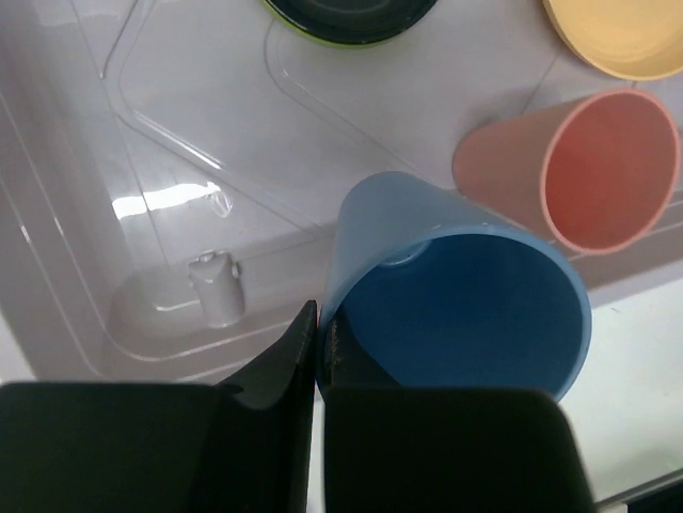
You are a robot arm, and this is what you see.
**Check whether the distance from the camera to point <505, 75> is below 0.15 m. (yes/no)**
No

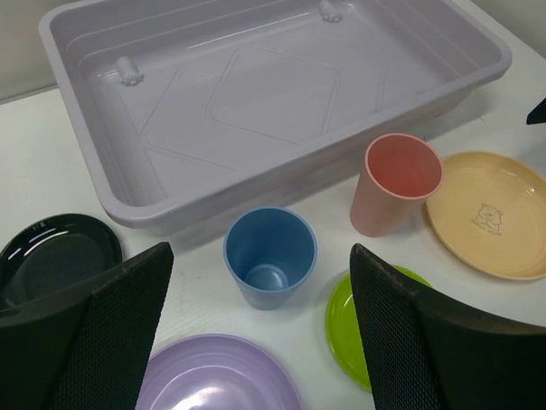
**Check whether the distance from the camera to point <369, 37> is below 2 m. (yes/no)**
Yes

